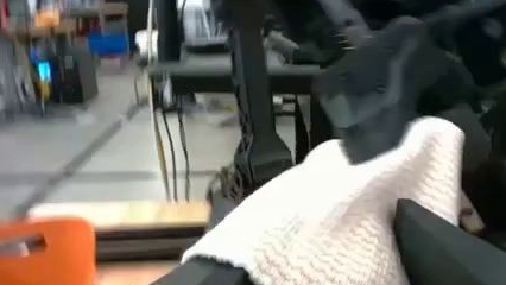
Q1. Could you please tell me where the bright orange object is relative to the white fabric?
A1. The orange object is to the left of the white fabric.

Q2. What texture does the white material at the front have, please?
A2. A bumpy, ribbed, towel-like texture

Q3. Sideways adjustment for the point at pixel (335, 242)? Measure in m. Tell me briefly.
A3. Around 0.003m to the left.

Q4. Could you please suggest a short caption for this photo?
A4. Robot gripper holding a white cloth

